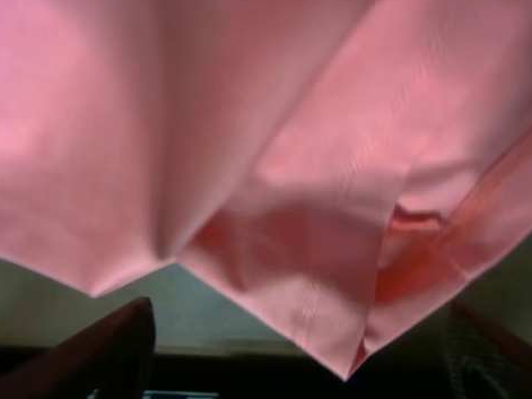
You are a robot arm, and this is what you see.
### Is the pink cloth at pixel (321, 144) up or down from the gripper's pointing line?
up

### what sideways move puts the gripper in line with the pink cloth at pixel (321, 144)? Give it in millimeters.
right by 6

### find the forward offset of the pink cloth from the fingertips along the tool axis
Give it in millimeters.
27

